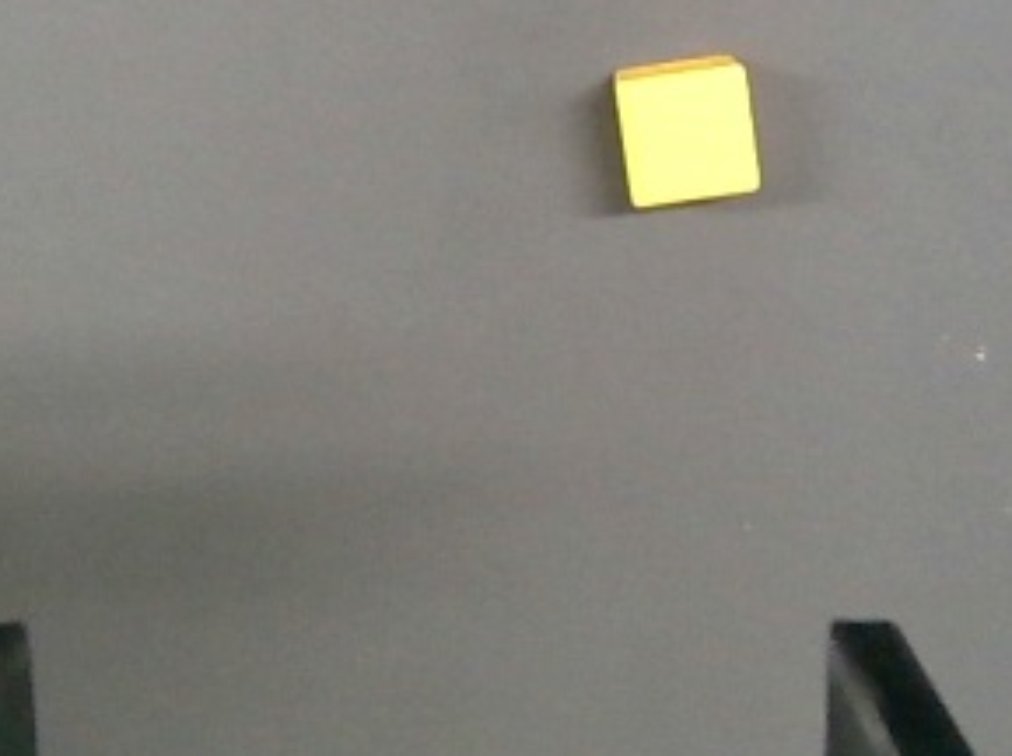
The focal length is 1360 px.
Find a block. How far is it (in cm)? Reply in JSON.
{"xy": [681, 113], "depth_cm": 52.3}
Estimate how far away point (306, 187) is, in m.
0.588
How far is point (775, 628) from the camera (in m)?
0.608
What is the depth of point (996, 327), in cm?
58.0
